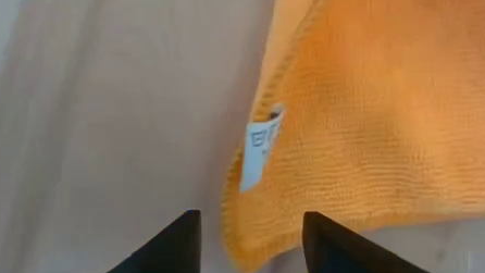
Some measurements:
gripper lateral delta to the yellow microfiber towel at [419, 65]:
right: 57 mm
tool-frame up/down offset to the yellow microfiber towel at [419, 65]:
up: 46 mm
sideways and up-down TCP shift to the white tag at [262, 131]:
right: 0 mm and up: 28 mm
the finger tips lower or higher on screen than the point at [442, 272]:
higher
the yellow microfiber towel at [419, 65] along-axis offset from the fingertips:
33 mm
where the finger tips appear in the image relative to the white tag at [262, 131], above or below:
below
